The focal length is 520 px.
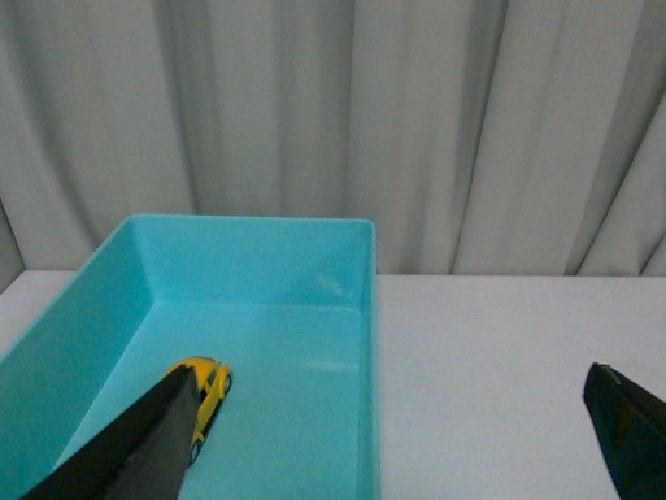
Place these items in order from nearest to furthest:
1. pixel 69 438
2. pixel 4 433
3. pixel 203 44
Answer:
pixel 4 433, pixel 69 438, pixel 203 44

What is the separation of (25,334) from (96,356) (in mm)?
90

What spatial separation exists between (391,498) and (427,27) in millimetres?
370

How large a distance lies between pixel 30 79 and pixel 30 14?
0.182 ft

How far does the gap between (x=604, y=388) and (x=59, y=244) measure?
60.0 cm

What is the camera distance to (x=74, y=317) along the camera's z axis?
0.400m

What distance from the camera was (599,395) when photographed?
9.4cm

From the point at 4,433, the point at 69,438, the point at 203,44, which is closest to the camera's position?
the point at 4,433

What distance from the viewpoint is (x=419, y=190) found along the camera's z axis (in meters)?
0.527

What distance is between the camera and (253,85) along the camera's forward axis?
18.37 inches

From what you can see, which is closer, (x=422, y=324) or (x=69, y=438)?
(x=69, y=438)

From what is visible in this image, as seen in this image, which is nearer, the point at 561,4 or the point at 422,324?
the point at 561,4

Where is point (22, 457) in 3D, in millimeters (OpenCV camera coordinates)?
(-203, 136, 335)

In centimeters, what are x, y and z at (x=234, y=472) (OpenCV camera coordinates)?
(-7.0, 15.9, 36.7)

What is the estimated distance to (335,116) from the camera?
491mm

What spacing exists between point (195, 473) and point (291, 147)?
30.0cm

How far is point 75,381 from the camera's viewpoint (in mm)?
397

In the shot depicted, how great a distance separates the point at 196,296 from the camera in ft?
1.754

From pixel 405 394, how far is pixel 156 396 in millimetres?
379

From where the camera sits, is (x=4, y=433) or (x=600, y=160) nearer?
(x=4, y=433)

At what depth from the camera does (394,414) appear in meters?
0.421

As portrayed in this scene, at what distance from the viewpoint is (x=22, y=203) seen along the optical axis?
54.8 cm

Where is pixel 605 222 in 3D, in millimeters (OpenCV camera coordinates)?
(290, -29, 547)
